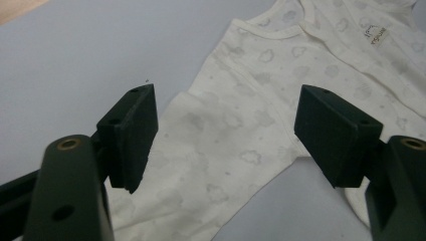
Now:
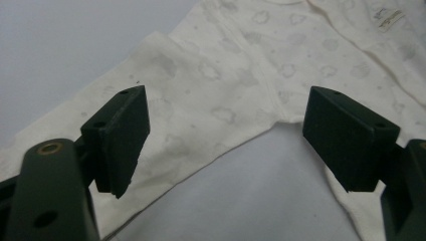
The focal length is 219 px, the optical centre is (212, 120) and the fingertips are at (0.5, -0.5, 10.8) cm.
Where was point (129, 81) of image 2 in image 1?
[166, 139]
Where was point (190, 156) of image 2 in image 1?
[230, 200]
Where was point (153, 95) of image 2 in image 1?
[188, 149]
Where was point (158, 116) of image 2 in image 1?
[196, 168]
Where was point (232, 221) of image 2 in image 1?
out of view
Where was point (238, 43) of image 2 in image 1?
[251, 86]
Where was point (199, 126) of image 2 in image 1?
[232, 172]
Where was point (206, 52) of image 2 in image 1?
[224, 100]
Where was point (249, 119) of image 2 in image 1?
[273, 158]
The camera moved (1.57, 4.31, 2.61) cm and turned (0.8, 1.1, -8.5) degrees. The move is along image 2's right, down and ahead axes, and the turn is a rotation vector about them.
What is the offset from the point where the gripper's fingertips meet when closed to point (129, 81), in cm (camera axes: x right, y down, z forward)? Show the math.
Match in image 1: (166, 139)
Lens distortion: small
Without the rotation = (166, 139) rotated by (-0.8, -1.1, 8.5) degrees = (159, 135)
Shift in y = 135 − 81 = 54 px
Pixels from centre = 135 − 120 = 15 px
Depth = (focal length × move down − pixels from centre × move ahead) ÷ shift = (219 × 4.31 − 15 × 2.61) ÷ 54 = (943.89 − 39.15) ÷ 54 = 904.74 ÷ 54 = 16.8 cm
Right of the camera = (x − centre x) × depth ÷ focal length = (129 − 212) × 16.8 ÷ 219 = -6.4 cm
Down from the camera = (y − centre y) × depth ÷ focal length = (81 − 120) × 16.8 ÷ 219 = -3.0 cm
From the fingertips = (right, down, depth) − fingertips = (-6.4, -3.0, 16.8) − (0.5, -0.5, 10.8) = (-6.9, -2.5, 6.0) cm
If I closed now, would that point be between the fingertips? no
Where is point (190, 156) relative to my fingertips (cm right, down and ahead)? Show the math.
Match in image 1: (230, 200)
Lens distortion: small
Without the rotation = (230, 200) rotated by (-0.8, -1.1, 8.5) degrees = (214, 205)
Shift in y = 205 − 156 = 49 px
Pixels from centre = 205 − 120 = 85 px
Depth = (focal length × move down − pixels from centre × move ahead) ÷ shift = (219 × 4.31 − 85 × 2.61) ÷ 49 = (943.89 − 221.85) ÷ 49 = 722.04 ÷ 49 = 14.7 cm
Right of the camera = (x − centre x) × depth ÷ focal length = (190 − 212) × 14.7 ÷ 219 = -1.5 cm
Down from the camera = (y − centre y) × depth ÷ focal length = (156 − 120) × 14.7 ÷ 219 = 2.4 cm
From the fingertips = (right, down, depth) − fingertips = (-1.5, 2.4, 14.7) − (0.5, -0.5, 10.8) = (-2.0, 2.9, 3.9) cm
If I closed now, would that point be between the fingertips? no
